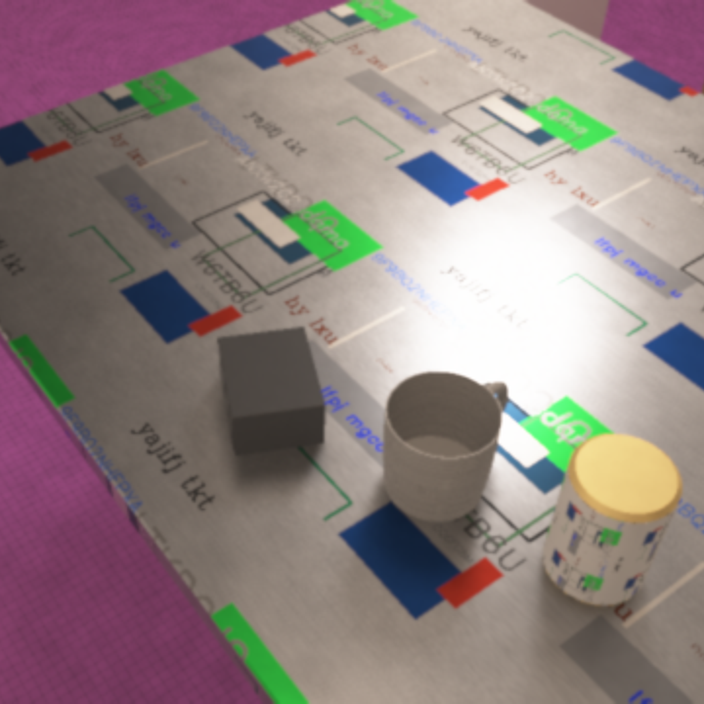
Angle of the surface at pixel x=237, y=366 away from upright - 90°
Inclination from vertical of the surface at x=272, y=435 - 0°
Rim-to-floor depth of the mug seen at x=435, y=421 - 0.07 m
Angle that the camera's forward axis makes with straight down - 45°
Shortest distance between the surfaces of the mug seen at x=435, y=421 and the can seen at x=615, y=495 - 0.05 m
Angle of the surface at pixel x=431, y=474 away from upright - 1°
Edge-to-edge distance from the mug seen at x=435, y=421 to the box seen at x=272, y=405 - 0.05 m
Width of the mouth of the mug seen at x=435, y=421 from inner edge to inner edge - 0.08 m
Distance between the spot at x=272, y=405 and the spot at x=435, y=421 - 0.13 m
